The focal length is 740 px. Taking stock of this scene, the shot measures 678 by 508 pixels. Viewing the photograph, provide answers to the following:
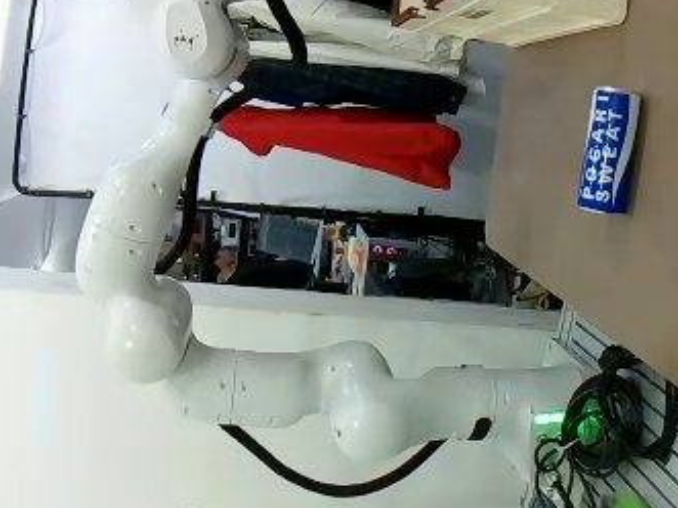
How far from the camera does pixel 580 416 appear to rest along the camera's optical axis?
39.86 inches

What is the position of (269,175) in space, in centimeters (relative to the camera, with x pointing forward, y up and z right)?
(275.1, 29.6, -26.4)

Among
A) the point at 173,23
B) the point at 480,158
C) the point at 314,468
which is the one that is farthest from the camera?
the point at 480,158

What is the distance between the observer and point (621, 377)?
96.3cm

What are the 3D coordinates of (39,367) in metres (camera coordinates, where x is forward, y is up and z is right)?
(1.866, -0.294, -0.813)

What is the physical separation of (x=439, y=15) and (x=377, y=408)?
20.99 inches

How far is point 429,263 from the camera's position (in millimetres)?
4111

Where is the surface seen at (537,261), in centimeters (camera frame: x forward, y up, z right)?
(98.5, -0.9, 27.2)

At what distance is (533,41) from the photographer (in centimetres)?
103.7

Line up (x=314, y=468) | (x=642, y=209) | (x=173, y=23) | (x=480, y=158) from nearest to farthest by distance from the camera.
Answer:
(x=642, y=209) < (x=173, y=23) < (x=314, y=468) < (x=480, y=158)

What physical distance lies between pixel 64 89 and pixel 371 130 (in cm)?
125.6

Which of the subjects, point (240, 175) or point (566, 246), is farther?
point (240, 175)

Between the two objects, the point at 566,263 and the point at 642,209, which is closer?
the point at 642,209

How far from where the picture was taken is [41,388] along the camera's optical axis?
1.875 m

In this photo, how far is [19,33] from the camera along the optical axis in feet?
10.751

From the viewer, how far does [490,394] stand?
42.00 inches

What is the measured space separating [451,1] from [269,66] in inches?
54.71

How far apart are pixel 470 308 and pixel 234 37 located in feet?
5.036

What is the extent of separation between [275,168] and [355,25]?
0.882 m

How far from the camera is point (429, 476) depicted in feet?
6.594

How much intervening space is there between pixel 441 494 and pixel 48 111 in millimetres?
1981

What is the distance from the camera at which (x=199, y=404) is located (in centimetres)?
101.9

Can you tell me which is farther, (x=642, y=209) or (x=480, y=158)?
(x=480, y=158)
